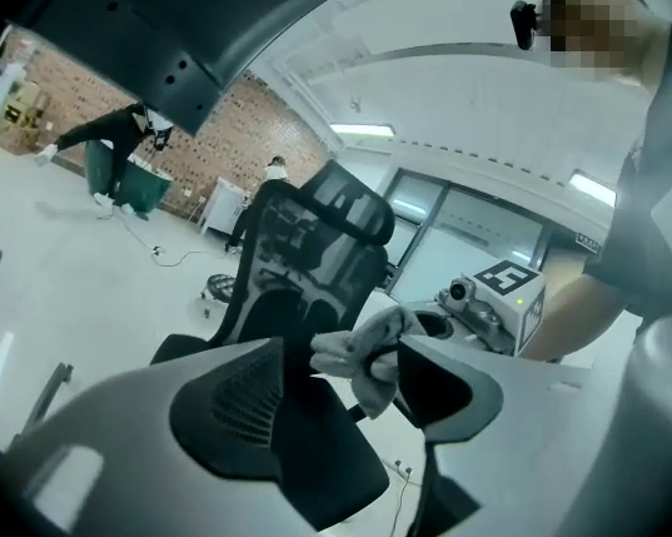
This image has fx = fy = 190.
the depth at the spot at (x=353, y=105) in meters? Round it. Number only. 2.0
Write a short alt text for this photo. A tilted wrist-camera view of a gripper holding a grey cloth near a mesh-backed office chair, with people in the room behind.
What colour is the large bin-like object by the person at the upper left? Dark green
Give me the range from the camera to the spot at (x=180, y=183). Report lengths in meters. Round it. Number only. 2.2
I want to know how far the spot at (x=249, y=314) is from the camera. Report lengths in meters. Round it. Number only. 0.5
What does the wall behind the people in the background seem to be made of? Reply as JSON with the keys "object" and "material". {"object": "wall", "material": "brick"}
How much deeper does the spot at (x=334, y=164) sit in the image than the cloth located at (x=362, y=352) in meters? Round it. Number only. 0.3
